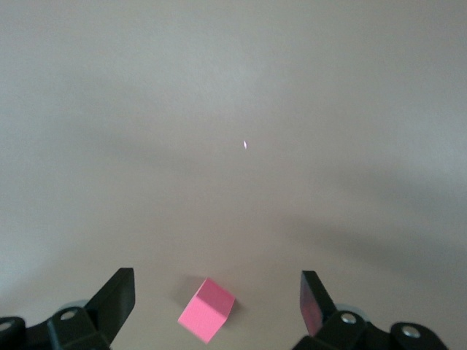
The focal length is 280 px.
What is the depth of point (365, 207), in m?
0.41
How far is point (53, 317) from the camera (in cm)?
10.4
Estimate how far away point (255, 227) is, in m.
0.46
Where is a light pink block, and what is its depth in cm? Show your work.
Pixel: (208, 309)
Edge pixels: (191, 299), (224, 322)
Size in pixels = √((224 − 191)² + (322 − 299)²) = 40 px
True size ≈ 6.2 cm
Distance = focal length × true size ÷ size in pixels = 280 × 6.2 ÷ 40 = 43.4 cm
